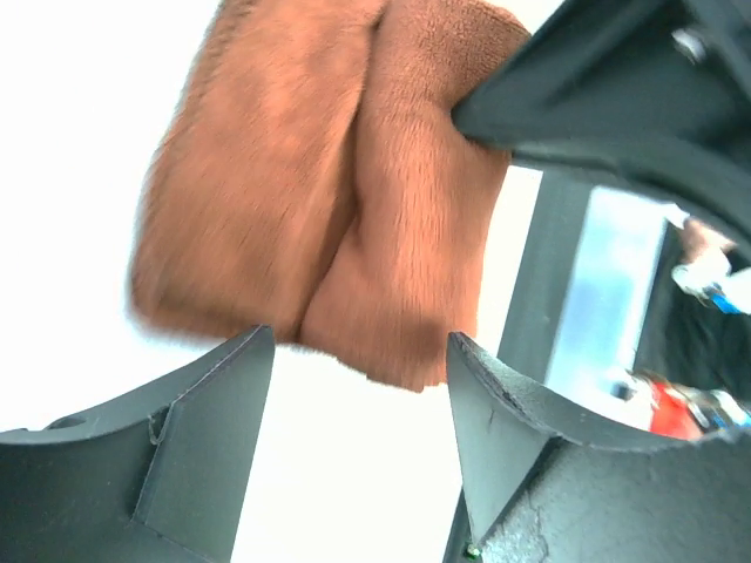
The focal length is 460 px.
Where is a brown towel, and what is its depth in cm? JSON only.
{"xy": [319, 199], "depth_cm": 17.9}
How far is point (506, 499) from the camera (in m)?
0.080
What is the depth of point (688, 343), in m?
1.011
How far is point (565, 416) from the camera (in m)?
0.079
